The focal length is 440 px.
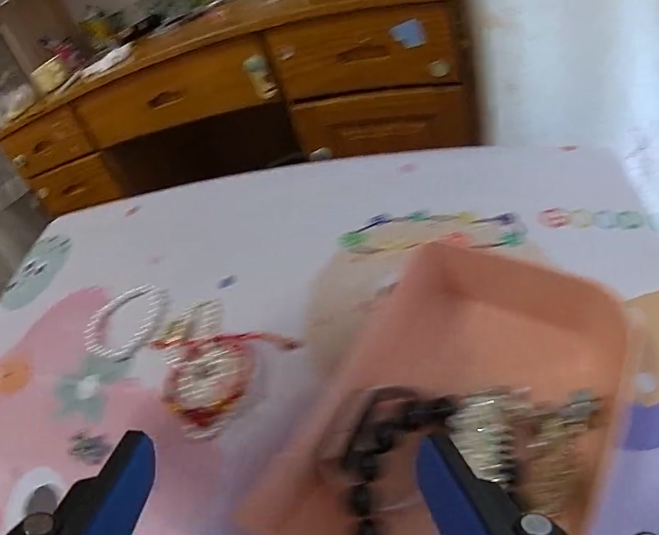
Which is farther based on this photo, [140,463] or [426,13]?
[426,13]

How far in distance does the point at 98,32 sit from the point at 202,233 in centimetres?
122.4

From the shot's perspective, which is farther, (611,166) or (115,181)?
(115,181)

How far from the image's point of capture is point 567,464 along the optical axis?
16.7cm

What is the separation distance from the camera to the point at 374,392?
20.3cm

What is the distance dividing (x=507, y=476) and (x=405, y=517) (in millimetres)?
50

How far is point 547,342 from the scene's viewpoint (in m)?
0.224

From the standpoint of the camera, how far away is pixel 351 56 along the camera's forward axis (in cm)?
71.1

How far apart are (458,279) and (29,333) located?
1.282 ft

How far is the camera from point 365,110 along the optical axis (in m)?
0.789

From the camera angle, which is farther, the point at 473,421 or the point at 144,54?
the point at 144,54

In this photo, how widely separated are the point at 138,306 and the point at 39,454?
14.7 centimetres

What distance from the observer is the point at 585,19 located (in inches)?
11.68

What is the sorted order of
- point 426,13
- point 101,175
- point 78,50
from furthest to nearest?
point 78,50 > point 101,175 > point 426,13

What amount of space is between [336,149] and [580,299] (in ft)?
2.368

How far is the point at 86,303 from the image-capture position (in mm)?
355

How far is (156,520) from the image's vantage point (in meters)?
0.202

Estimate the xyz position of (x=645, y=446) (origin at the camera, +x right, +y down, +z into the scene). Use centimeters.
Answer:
(16.9, 8.5, 16.8)

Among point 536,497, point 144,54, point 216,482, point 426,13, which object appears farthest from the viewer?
point 144,54

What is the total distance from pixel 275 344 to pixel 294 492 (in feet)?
0.364

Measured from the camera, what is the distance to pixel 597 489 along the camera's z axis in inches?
5.07

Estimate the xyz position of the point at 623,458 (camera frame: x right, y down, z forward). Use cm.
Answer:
(15.5, 9.0, 16.8)

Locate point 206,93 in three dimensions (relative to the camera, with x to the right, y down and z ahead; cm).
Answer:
(-23.8, -35.8, 80.1)
